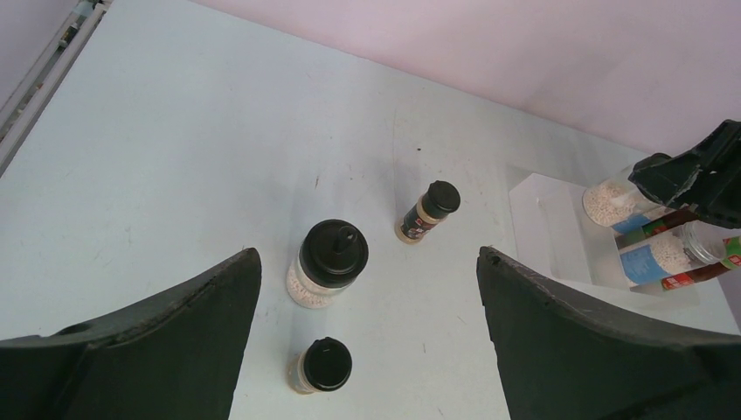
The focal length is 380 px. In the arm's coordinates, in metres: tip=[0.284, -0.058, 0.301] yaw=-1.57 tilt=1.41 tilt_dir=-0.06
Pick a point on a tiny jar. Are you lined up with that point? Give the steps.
Tiny jar: pixel (320, 367)
Spot straight below the gripper: (276, 361)
Offset right in the picture ≈ 0.024 m
Offset up in the picture ≈ -0.017 m
Picture right, in the arm's axes = (cos(yaw), sin(yaw)) = (cos(-1.57), sin(-1.57)) = (0.001, -1.000)
Picture up, in the arm's axes = (-sin(yaw), cos(yaw)) = (1.000, 0.001)
Move = offset right × picture right + offset up × picture up = 0.024 × (0.001, -1.000) + (-0.017) × (1.000, 0.001) = (-0.017, -0.024) m
Target = tip + move = (0.284, -0.058) + (-0.017, -0.024) = (0.267, -0.082) m
Length of the move = √((-0.017)² + (-0.024)²) = 0.029 m
Lined up (within 0.02 m)? 0.029 ≥ 0.02, so no
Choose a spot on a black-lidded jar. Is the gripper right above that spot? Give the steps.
Black-lidded jar: pixel (439, 201)
Spot straight below the gripper: (276, 361)
Offset right in the picture ≈ 0.147 m
Offset up in the picture ≈ 0.161 m
Picture right, in the arm's axes = (cos(yaw), sin(yaw)) = (cos(-1.57), sin(-1.57)) = (0.001, -1.000)
Picture up, in the arm's axes = (-sin(yaw), cos(yaw)) = (1.000, 0.001)
Move = offset right × picture right + offset up × picture up = 0.147 × (0.001, -1.000) + 0.161 × (1.000, 0.001) = (0.161, -0.147) m
Target = tip + move = (0.284, -0.058) + (0.161, -0.147) = (0.445, -0.205) m
Length of the move = √(0.161² + (-0.147)²) = 0.218 m
Lined up (within 0.02 m)? 0.218 ≥ 0.02, so no
